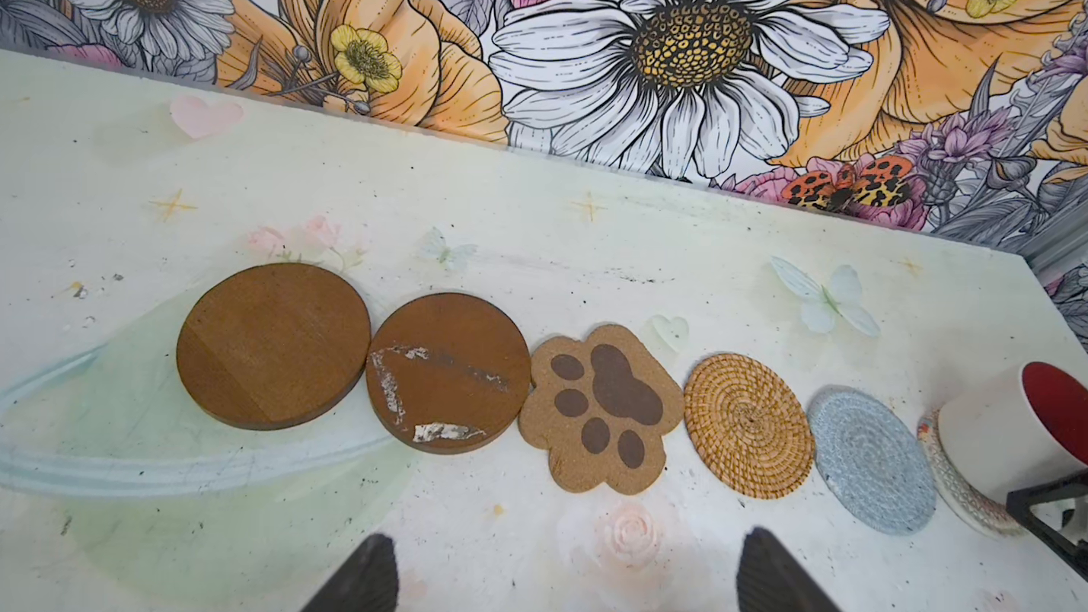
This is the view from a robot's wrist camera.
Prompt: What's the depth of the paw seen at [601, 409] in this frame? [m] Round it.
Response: I'd estimate 0.37 m.

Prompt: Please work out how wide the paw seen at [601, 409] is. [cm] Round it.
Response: Close to 12 cm.

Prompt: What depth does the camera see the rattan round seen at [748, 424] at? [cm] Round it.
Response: 39 cm.

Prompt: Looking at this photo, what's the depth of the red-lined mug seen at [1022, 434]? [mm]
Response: The depth is 369 mm.

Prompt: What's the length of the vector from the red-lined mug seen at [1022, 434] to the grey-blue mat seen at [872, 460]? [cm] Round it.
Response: They're about 10 cm apart.

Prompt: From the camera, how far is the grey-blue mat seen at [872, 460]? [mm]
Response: 404 mm.

